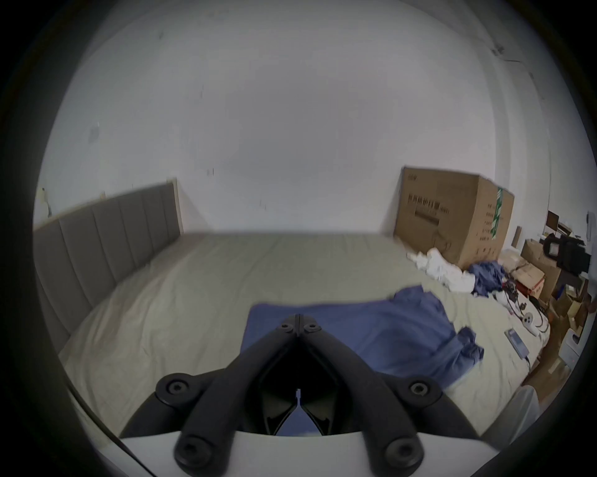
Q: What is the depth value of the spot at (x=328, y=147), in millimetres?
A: 950 millimetres
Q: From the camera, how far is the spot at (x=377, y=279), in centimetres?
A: 62.6 centimetres
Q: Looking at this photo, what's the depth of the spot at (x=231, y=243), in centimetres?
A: 90.0 centimetres
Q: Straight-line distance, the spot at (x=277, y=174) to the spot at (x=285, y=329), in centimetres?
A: 101.2 centimetres
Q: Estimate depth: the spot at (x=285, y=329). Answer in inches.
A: 3.4 inches
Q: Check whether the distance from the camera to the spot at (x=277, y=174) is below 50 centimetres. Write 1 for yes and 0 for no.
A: 0
